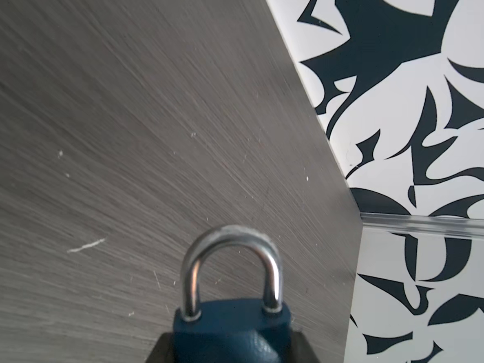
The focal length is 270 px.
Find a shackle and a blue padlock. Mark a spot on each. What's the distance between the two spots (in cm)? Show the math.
Shackle: pixel (225, 236), depth ≈ 8.4 cm
Blue padlock: pixel (231, 336), depth ≈ 8.2 cm
Offset in the image plane ≈ 2.8 cm
Depth offset = 8.4 - 8.2 = 0.2 cm
Total distance = √(offset in the image plane² + depth offset²) = √(2.8² + 0.2²) = 2.8 cm
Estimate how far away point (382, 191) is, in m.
0.697
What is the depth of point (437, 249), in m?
0.700
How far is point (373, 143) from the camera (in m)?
0.564
